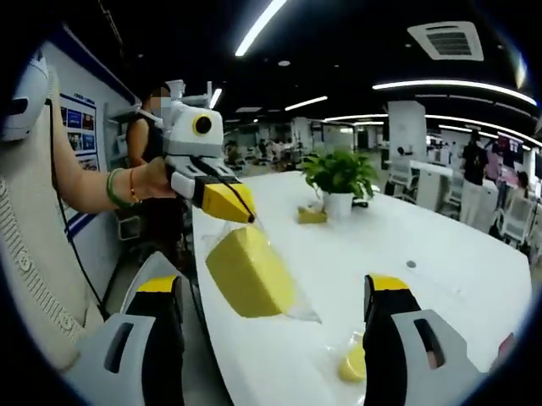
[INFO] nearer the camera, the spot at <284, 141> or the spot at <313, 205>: spot at <313, 205>
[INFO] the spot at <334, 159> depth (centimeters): 72.4
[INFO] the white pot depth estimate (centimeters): 77.1
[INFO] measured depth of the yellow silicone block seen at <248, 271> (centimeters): 13.3
